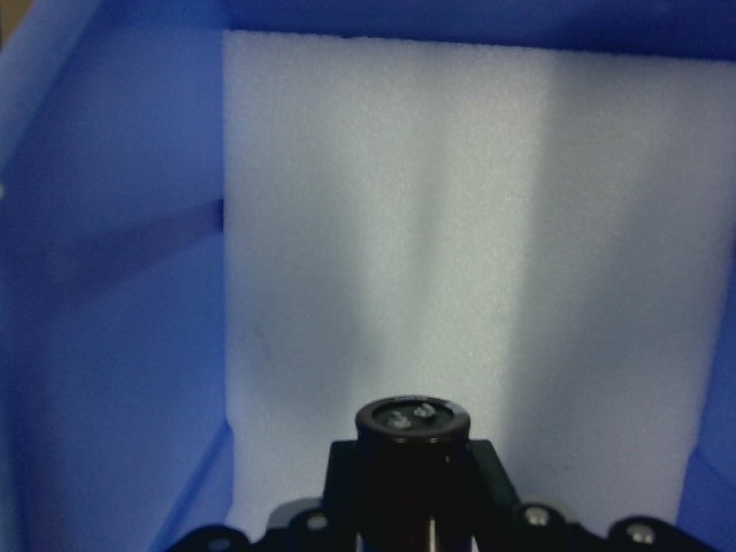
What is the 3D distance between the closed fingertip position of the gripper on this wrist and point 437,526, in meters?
0.04

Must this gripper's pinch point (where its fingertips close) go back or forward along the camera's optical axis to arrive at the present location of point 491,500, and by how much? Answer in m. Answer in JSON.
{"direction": "back", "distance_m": 0.043}

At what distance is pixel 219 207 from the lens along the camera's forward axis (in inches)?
7.71

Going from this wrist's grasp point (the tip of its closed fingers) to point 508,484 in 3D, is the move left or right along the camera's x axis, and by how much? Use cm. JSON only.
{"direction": "right", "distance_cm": 2.0}

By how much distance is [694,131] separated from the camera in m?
0.19

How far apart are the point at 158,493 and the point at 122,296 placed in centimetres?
6.9

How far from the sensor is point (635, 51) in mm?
184

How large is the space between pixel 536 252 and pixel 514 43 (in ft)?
0.25

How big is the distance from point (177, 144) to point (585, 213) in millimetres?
144

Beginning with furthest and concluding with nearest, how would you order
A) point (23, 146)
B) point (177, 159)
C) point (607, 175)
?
point (607, 175), point (177, 159), point (23, 146)

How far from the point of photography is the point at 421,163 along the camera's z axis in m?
0.20

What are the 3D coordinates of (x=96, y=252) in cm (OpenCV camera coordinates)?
(-6.6, -0.5, 12.6)

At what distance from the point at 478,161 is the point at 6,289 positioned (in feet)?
0.49

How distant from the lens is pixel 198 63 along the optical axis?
0.17 meters

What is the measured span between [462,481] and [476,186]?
0.11m

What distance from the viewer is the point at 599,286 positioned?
0.20m

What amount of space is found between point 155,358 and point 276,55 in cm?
11.0

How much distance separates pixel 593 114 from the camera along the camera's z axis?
0.19m

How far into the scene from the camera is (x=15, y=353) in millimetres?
101

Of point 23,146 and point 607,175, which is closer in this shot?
point 23,146

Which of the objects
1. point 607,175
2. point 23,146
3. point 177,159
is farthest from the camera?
point 607,175

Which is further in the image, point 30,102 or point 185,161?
point 185,161

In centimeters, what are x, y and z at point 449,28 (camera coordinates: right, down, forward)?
(2.5, -8.2, 17.8)

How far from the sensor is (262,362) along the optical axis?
21.3cm

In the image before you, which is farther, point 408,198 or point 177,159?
point 408,198

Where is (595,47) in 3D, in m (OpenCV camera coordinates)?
(0.076, -0.078, 0.184)

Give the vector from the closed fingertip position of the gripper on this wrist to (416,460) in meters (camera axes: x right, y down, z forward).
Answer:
(-0.001, -0.017, -0.038)
